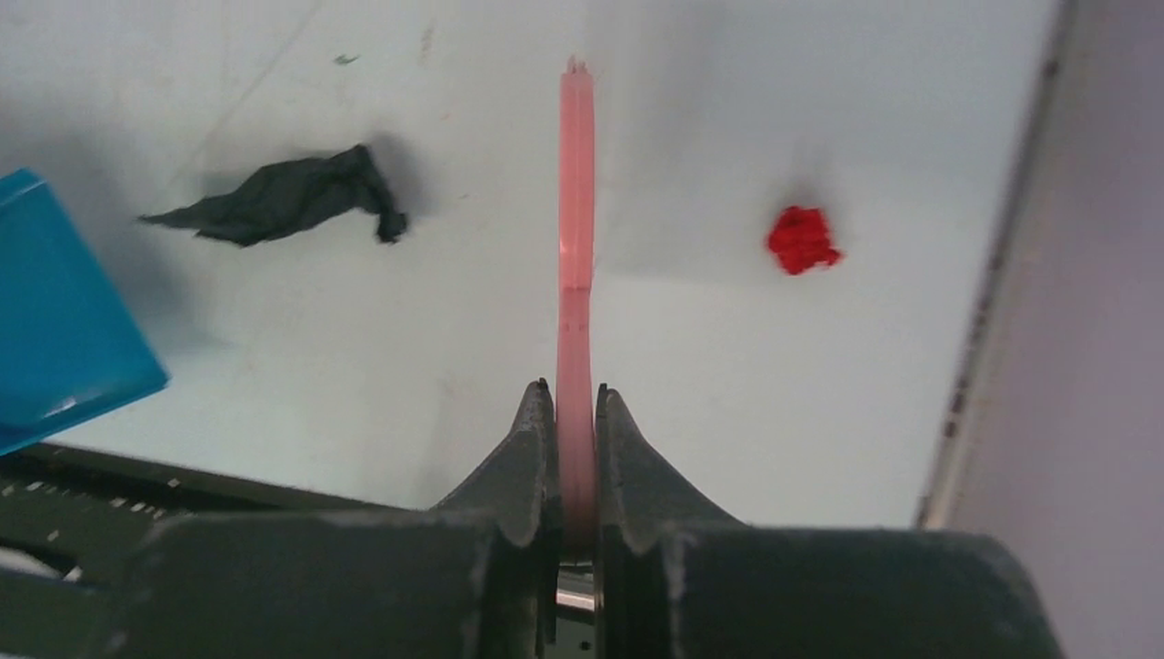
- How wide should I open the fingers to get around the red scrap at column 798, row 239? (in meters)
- approx. 0.029 m
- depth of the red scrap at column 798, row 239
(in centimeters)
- approx. 29.8 cm
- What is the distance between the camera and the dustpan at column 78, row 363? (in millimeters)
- approx. 352 mm
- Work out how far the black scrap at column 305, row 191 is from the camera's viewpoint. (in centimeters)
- approx. 31.6 cm
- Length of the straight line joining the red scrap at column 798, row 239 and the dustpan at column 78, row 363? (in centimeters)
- approx. 42.1 cm
